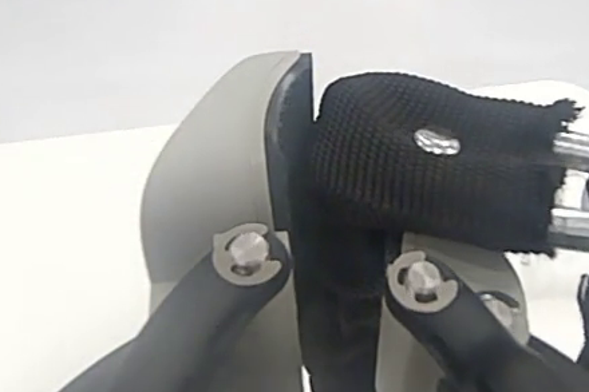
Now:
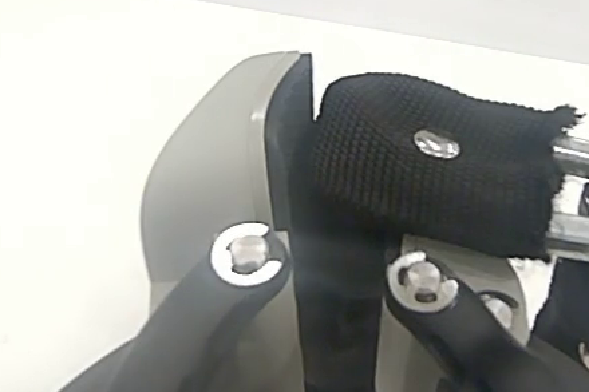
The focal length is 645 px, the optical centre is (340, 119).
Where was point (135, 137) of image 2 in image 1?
out of view
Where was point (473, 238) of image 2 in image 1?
moved
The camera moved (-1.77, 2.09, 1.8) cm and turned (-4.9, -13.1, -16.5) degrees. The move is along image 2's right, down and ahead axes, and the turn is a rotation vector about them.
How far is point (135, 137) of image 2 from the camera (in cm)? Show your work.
In image 1: out of view, so can't triangulate
Depth by eye ≈ 48.2 cm
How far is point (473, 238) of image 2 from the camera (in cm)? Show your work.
In image 1: it moved, so can't triangulate
Depth by eye ≈ 13.1 cm
